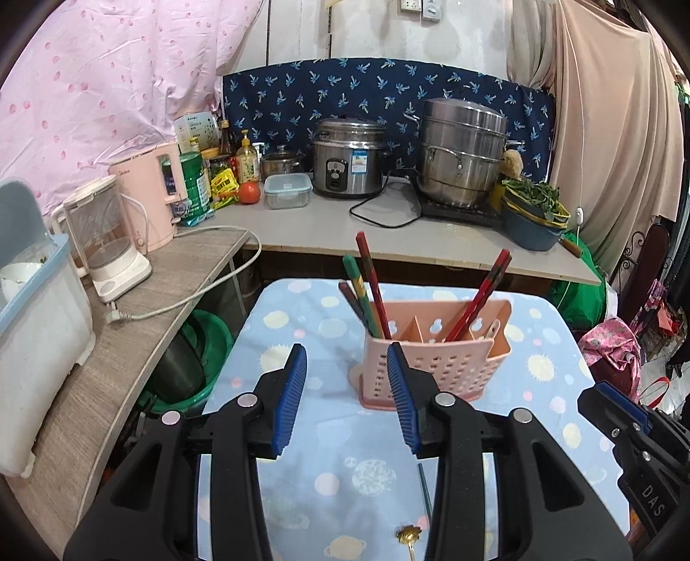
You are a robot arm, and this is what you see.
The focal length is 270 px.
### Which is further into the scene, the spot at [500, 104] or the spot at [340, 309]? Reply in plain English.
The spot at [500, 104] sits farther back.

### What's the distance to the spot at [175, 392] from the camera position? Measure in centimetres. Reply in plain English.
About 49.7 centimetres.

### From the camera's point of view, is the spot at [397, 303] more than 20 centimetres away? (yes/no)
Yes.

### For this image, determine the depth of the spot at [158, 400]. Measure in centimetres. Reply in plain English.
Its depth is about 45.2 centimetres.

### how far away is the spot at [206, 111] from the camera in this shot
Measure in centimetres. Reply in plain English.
It's roughly 87.4 centimetres from the lens.

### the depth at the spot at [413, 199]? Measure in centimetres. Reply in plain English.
That's 90.6 centimetres.

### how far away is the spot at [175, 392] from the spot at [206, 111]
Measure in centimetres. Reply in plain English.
109.5 centimetres or so.

